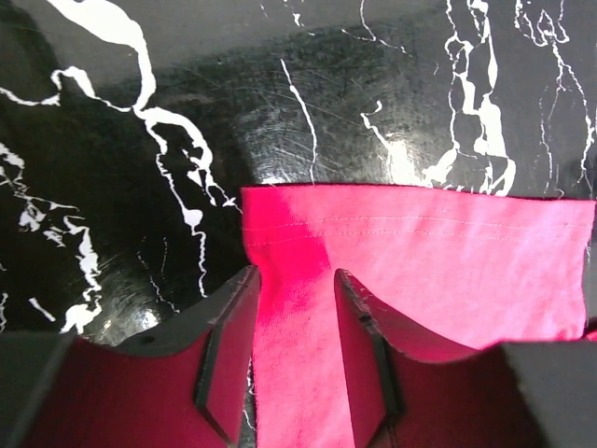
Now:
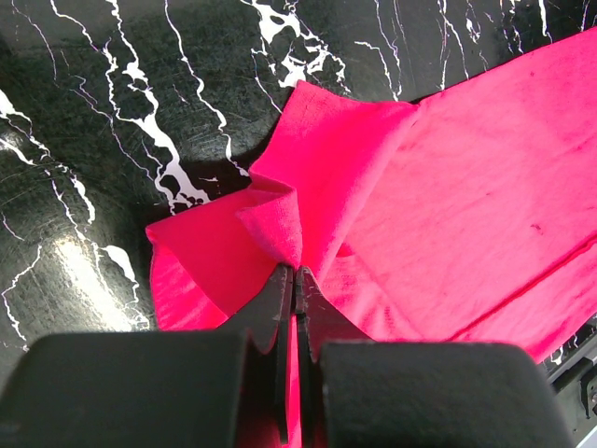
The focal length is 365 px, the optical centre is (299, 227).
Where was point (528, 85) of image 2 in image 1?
out of view
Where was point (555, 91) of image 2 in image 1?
out of view
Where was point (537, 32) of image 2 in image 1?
out of view
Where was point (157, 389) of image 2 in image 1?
on the gripper
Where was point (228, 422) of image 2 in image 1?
on the gripper
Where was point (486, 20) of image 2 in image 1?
out of view
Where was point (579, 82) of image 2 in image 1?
out of view
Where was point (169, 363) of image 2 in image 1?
on the gripper
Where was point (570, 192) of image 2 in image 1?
out of view
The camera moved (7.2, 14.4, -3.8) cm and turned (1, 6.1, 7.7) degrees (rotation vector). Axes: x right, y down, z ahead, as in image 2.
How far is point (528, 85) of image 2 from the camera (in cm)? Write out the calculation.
Match in image 1: out of view, so can't triangulate
Estimated depth ~ 33.5 cm
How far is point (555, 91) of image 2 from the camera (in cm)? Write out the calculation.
Match in image 1: out of view, so can't triangulate
Estimated depth ~ 35.4 cm
